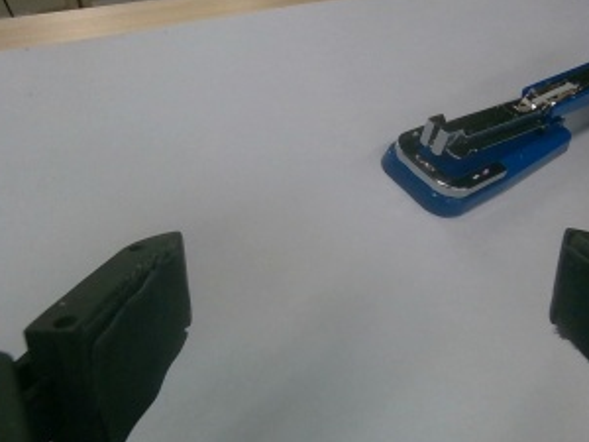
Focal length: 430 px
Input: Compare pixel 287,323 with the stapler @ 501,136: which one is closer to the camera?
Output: pixel 287,323
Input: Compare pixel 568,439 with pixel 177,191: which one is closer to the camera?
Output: pixel 568,439
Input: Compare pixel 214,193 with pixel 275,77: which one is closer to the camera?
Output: pixel 214,193
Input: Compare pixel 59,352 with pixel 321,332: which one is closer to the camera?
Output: pixel 59,352
